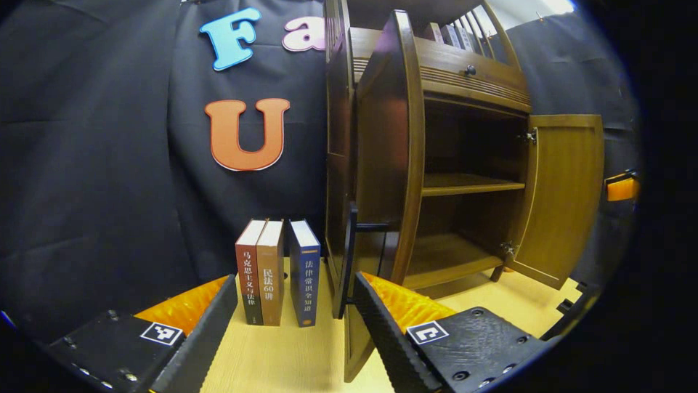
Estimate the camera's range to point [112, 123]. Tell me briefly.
358 mm, roughly.
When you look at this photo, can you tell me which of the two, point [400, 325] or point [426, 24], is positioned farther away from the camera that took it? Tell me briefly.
Farther: point [426, 24]
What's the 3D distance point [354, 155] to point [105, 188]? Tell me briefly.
approx 656 mm
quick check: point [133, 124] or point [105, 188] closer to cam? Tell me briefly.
Point [105, 188] is closest.
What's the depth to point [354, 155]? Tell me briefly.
I'd say 417 mm.
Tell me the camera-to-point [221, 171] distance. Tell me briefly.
About 767 mm.
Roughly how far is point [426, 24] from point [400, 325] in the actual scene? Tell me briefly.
973 mm
